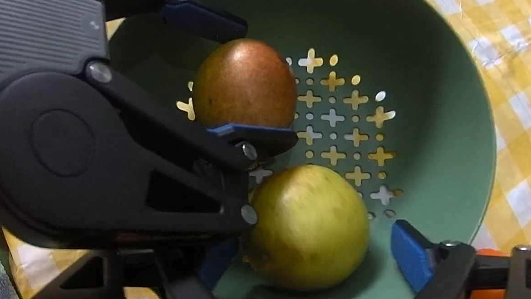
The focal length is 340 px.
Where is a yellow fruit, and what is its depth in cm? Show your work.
Location: (309, 227)
Opposite edges: (299, 291), (317, 165)
Apparent size = √((317 - 299)² + (291 - 165)²) = 127 px
Actual size ≈ 5.9 cm
Depth = focal length · actual size / apparent size = 340 · 5.9 / 127 = 15.8 cm
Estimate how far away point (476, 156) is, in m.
0.157
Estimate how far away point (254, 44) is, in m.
0.169
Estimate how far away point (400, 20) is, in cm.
19.0
